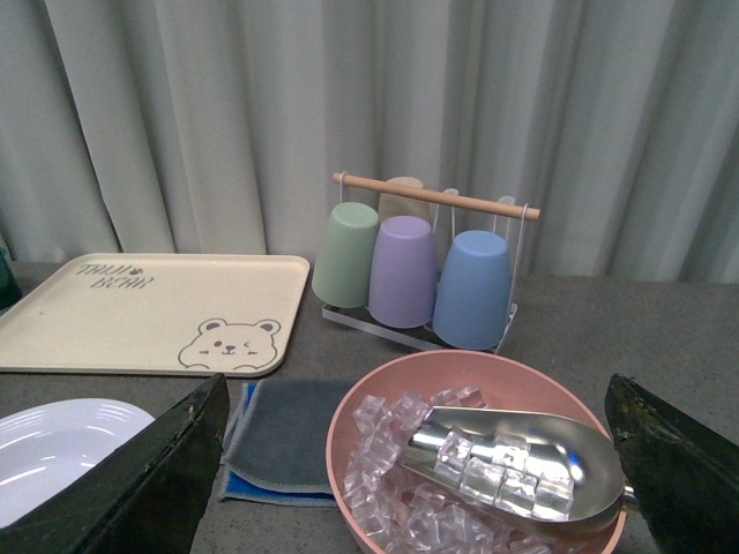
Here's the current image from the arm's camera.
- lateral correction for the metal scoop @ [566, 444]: Right.
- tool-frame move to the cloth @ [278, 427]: Left by 0.096 m, down by 0.269 m, forward by 0.234 m.
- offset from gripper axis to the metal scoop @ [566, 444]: Right by 0.125 m, down by 0.182 m.
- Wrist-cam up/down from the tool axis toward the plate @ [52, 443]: Down.
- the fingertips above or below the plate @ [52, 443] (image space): Above.
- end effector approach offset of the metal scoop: 0.139 m.
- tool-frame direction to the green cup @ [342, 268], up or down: Down.
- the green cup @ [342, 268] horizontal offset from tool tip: Left by 0.040 m.
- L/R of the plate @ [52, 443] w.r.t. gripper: Left.
